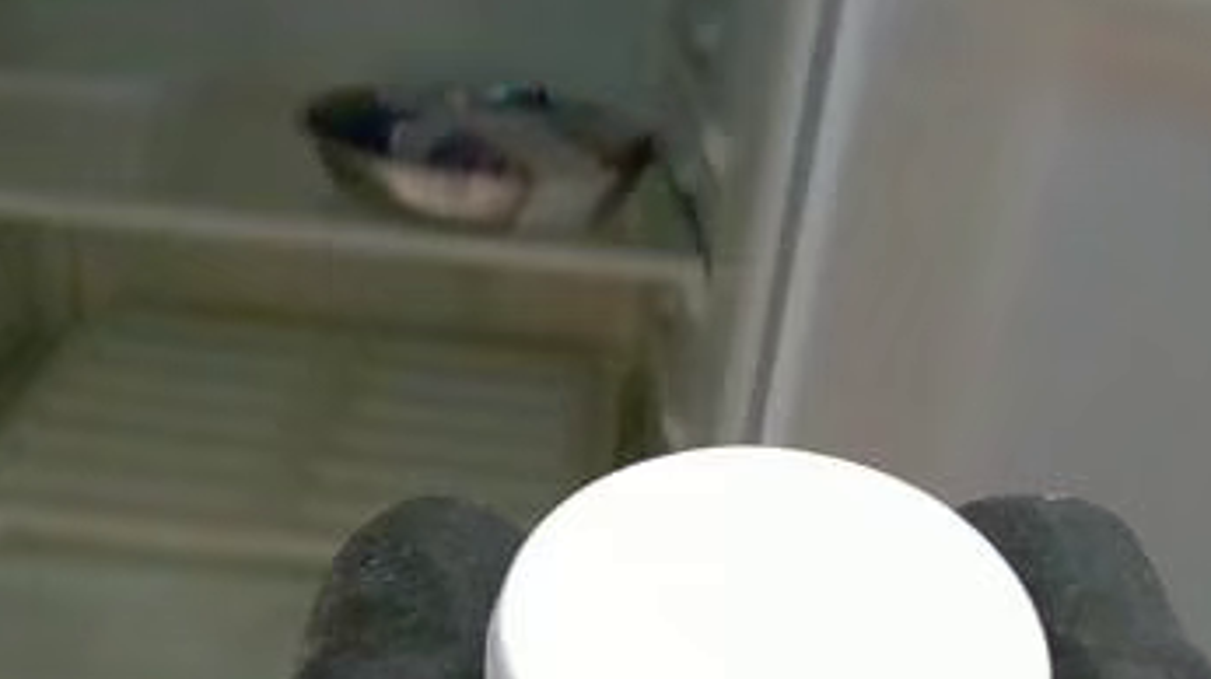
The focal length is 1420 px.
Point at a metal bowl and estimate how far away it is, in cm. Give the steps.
Position in the image: (484, 159)
Endpoints: (323, 157), (652, 157)
Size in pixels = 652 - 323 = 329 px
Physical size ~ 14.2 cm
Depth = focal length * physical size / size in pixels = 1420 * 14.2 / 329 = 61.3 cm
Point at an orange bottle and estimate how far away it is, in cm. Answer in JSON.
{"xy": [771, 670], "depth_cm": 6.8}
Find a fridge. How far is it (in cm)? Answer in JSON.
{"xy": [1184, 99], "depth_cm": 31.6}
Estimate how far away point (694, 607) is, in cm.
7.1
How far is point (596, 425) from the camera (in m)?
0.805
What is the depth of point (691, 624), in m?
0.070
